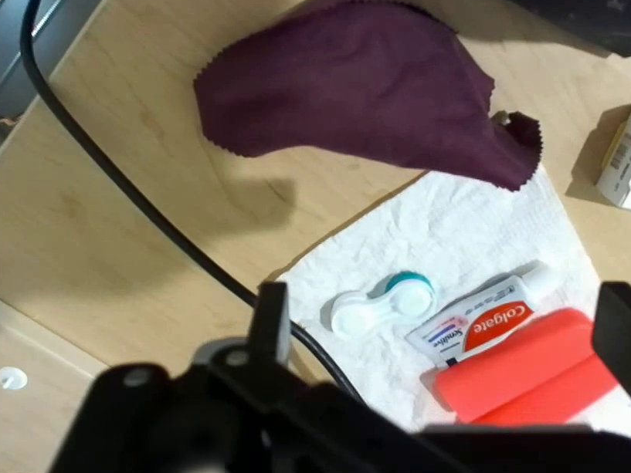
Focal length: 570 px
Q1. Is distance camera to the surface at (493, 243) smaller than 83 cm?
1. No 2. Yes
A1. 2. Yes

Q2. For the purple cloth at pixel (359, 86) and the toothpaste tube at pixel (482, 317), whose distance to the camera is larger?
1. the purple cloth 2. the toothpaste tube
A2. 2. the toothpaste tube

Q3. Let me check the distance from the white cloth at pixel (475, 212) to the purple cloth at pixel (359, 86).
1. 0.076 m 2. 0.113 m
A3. 2. 0.113 m

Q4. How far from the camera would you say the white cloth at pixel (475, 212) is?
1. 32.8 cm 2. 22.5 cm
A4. 1. 32.8 cm

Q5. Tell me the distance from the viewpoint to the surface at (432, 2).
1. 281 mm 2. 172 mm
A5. 1. 281 mm

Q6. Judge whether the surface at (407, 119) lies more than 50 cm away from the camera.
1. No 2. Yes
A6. 1. No

